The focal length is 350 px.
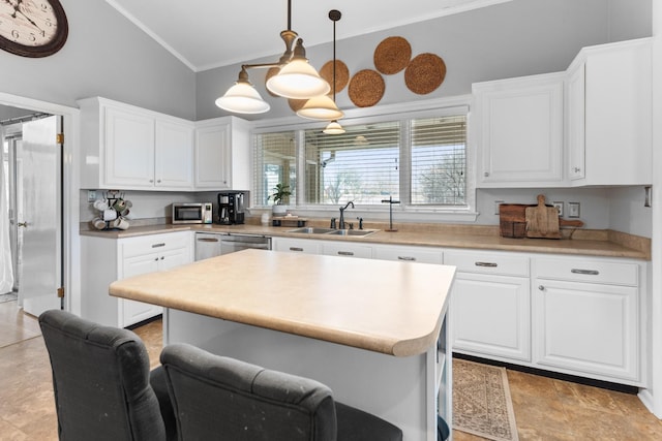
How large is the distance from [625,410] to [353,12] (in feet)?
12.2

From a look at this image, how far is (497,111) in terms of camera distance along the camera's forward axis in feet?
8.93

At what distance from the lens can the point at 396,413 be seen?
1.04m

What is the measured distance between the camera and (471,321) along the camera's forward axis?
2529 mm

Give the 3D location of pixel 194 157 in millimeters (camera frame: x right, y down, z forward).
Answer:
(-1654, -767, 4207)

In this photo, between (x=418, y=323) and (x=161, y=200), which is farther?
(x=161, y=200)

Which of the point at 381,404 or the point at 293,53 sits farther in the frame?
the point at 293,53

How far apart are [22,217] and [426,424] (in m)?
4.77

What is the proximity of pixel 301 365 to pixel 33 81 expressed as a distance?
356 centimetres

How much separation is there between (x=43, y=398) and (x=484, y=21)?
4406 millimetres

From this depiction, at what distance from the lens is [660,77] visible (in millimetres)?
1990

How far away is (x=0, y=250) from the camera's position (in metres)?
4.27

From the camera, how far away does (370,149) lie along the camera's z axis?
3688 millimetres

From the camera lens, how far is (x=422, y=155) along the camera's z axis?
11.3 ft

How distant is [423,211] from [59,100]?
3.57 metres

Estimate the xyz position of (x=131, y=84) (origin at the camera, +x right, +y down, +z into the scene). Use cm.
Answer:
(-219, -150, 381)

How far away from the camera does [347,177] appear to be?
150 inches

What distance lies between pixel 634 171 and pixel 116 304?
13.3 ft

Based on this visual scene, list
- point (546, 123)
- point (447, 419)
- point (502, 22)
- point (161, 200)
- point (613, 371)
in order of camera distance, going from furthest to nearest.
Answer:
point (161, 200) > point (502, 22) > point (546, 123) > point (613, 371) > point (447, 419)

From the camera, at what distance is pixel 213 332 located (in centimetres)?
132

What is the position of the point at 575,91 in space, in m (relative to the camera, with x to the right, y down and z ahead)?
(1.68, -0.89, 2.38)

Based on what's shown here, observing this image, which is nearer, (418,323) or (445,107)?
(418,323)

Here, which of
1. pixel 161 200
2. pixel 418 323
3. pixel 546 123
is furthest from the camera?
pixel 161 200
